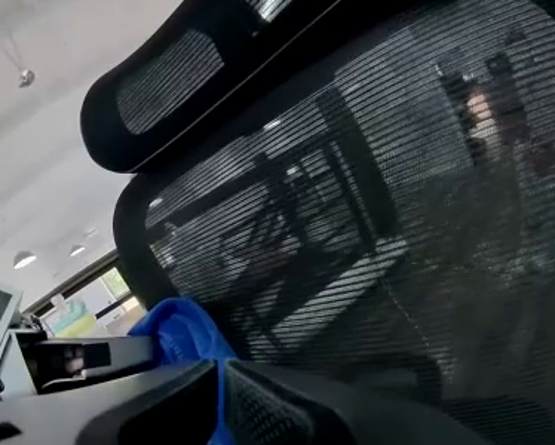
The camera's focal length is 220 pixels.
real distance the surface at (190, 252) to the surface at (24, 199): 569.1 cm.
the surface at (24, 199) depth estimate: 283.9 cm.
lens-to-blue cloth near (181, 328) distance: 18.4 cm.
the surface at (235, 137) vs the surface at (417, 263) depth delta: 3.4 cm.
depth to the surface at (382, 285): 16.1 cm.
